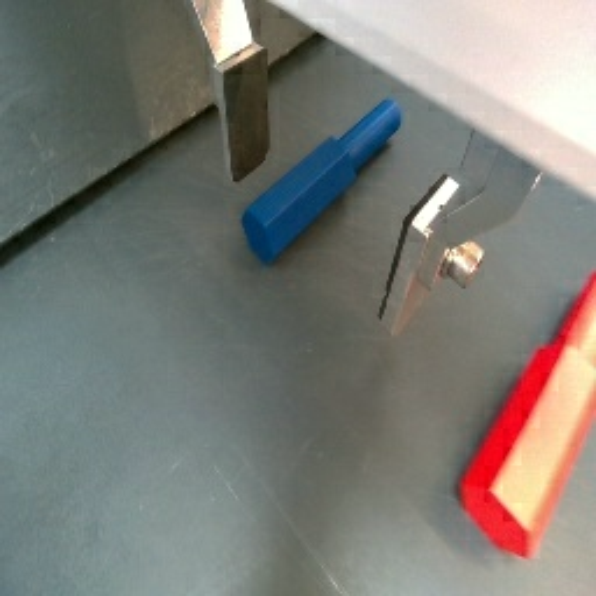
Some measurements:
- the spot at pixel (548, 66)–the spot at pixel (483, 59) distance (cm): 1.0
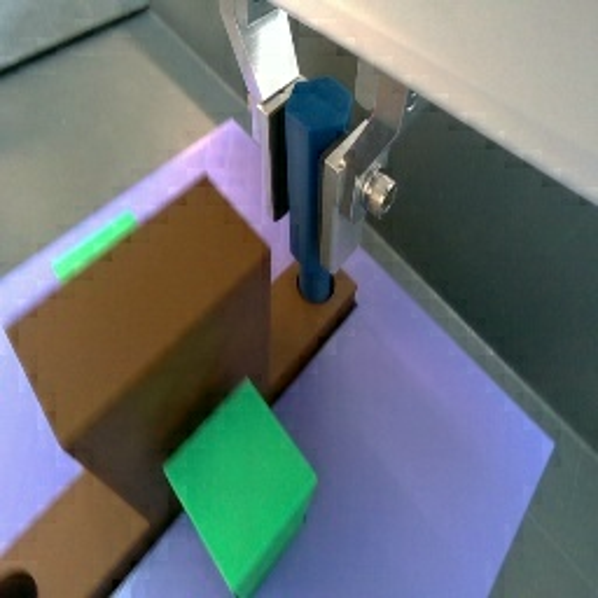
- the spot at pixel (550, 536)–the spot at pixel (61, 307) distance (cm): 24.4
